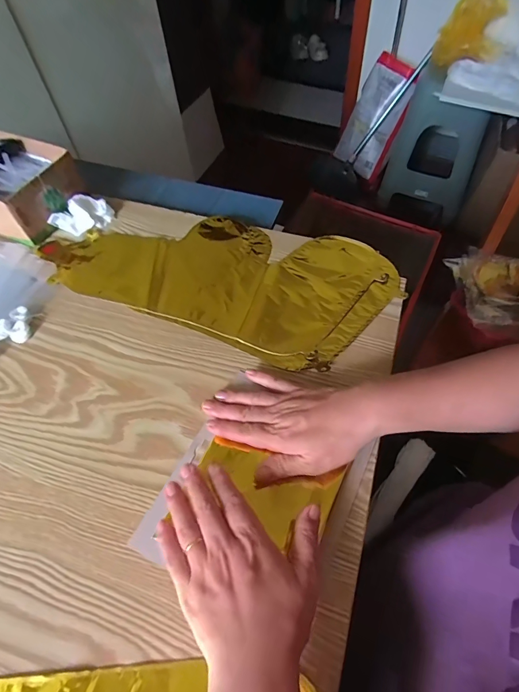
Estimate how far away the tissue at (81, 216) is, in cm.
52.5
